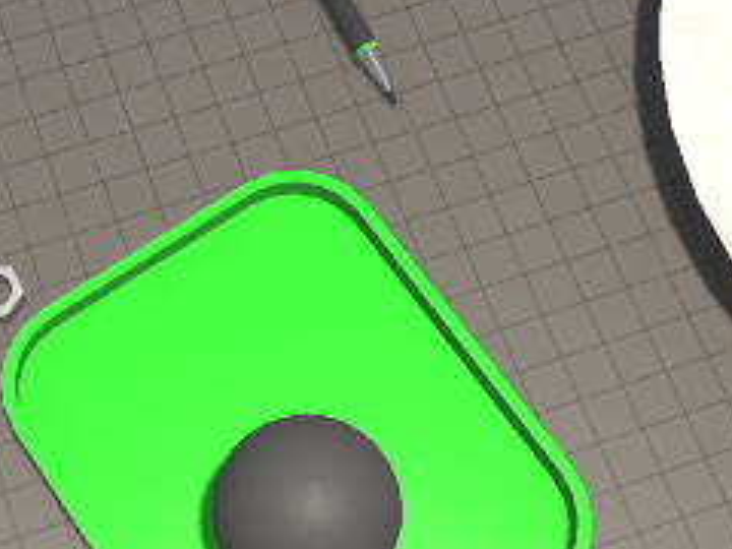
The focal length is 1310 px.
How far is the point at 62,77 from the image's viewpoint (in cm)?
35.2

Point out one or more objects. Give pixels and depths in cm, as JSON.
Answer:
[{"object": "ball", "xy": [306, 510], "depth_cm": 27.0}, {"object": "tray", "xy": [239, 358], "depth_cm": 32.5}]

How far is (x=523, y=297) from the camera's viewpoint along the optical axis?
1.128 feet

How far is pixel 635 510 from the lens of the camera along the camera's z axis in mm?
326

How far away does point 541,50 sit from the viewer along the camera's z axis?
0.372 meters

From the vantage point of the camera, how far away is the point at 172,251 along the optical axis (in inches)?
13.06

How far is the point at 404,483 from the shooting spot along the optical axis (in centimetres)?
31.9

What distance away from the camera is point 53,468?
0.990 feet
